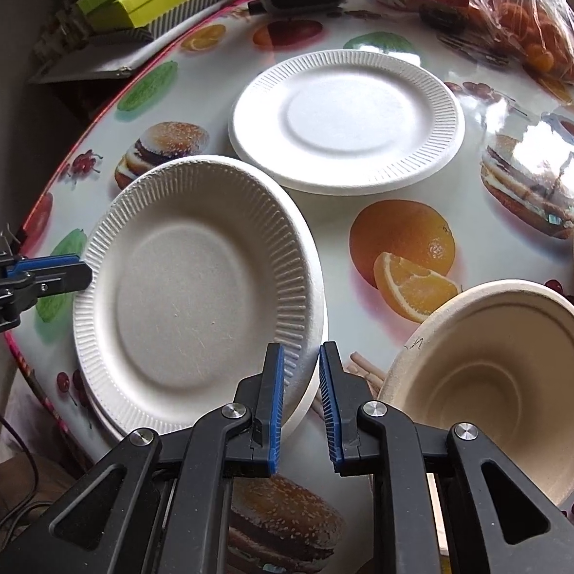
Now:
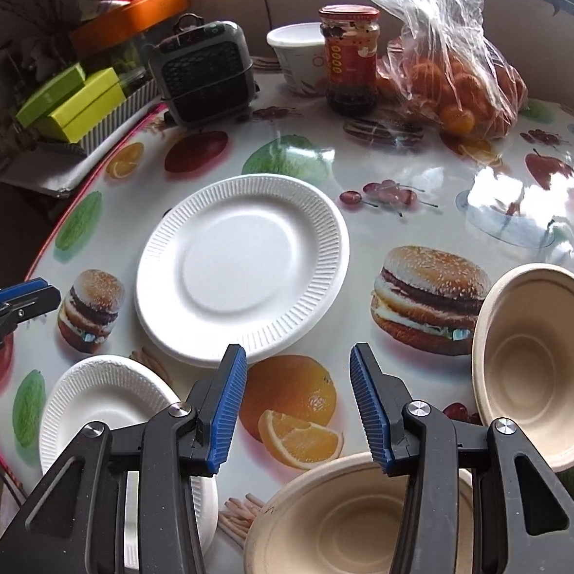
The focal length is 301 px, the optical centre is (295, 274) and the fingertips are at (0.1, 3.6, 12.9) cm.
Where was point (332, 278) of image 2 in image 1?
[450, 140]
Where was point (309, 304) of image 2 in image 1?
[427, 156]
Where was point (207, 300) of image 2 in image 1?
[316, 139]
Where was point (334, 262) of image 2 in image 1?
[452, 126]
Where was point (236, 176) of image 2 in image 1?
[341, 49]
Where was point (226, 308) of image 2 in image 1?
[338, 148]
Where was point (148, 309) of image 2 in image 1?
[248, 140]
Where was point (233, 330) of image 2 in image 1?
[345, 165]
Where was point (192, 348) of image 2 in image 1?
[300, 174]
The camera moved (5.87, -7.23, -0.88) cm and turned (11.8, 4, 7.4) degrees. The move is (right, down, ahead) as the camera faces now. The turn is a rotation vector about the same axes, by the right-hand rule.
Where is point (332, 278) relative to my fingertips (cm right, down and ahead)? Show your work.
In image 1: (450, 140)
Lens distortion: too large to triangulate
Depth ≈ 20.0 cm
Right of the camera = (x − centre x) × depth / focal length = (332 − 295) × 20.0 / 301 = 2.5 cm
Down from the camera = (y − centre y) × depth / focal length = (278 − 274) × 20.0 / 301 = 0.3 cm
From the fingertips = (right, down, depth) − fingertips = (2.5, 0.3, 20.0) − (0.1, 3.6, 12.9) = (2.4, -3.3, 7.1) cm
Would closing now pinch that exact spot? no
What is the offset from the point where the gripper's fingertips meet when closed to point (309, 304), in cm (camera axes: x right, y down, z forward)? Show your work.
In image 1: (427, 156)
Lens distortion: too large to triangulate
Depth ≈ 19.5 cm
Right of the camera = (x − centre x) × depth / focal length = (309 − 295) × 19.5 / 301 = 0.9 cm
Down from the camera = (y − centre y) × depth / focal length = (304 − 274) × 19.5 / 301 = 1.9 cm
From the fingertips = (right, down, depth) − fingertips = (0.9, 1.9, 19.5) − (0.1, 3.6, 12.9) = (0.8, -1.7, 6.6) cm
Would closing now pinch that exact spot? no
